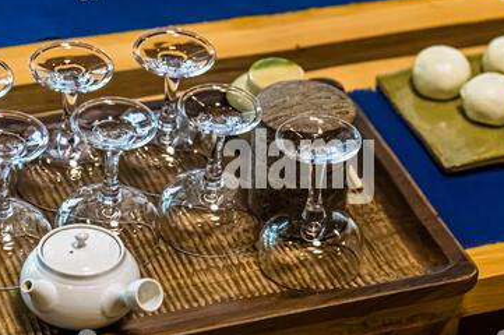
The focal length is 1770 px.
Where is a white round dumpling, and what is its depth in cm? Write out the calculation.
Position in the image: (440, 71)
Endpoints: (413, 83), (468, 60)
Span in pixels = √((468 - 413)² + (83 - 60)²) = 60 px
Physical span ≈ 5.1 cm
Distance from the camera = focal length × physical span / span in pixels = 1770 × 5.1 / 60 = 150.4 cm
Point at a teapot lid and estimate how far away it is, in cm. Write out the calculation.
Position in the image: (81, 250)
Endpoints: (39, 250), (123, 250)
Span in pixels = 123 - 39 = 84 px
Physical span ≈ 5.8 cm
Distance from the camera = focal length × physical span / span in pixels = 1770 × 5.8 / 84 = 122.2 cm
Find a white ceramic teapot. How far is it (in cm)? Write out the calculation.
Position in the image: (84, 279)
Endpoints: (23, 270), (162, 291)
Span in pixels = √((162 - 23)² + (291 - 270)²) = 141 px
Physical span ≈ 9.6 cm
Distance from the camera = focal length × physical span / span in pixels = 1770 × 9.6 / 141 = 120.5 cm
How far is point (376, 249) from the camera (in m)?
1.329
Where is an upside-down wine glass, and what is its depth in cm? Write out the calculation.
Position in the image: (316, 226)
Endpoints: (307, 291), (320, 116)
Span in pixels = √((320 - 307)² + (291 - 116)²) = 175 px
Physical span ≈ 12.8 cm
Distance from the camera = focal length × physical span / span in pixels = 1770 × 12.8 / 175 = 129.5 cm
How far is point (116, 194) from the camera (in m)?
1.306
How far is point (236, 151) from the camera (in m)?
1.390
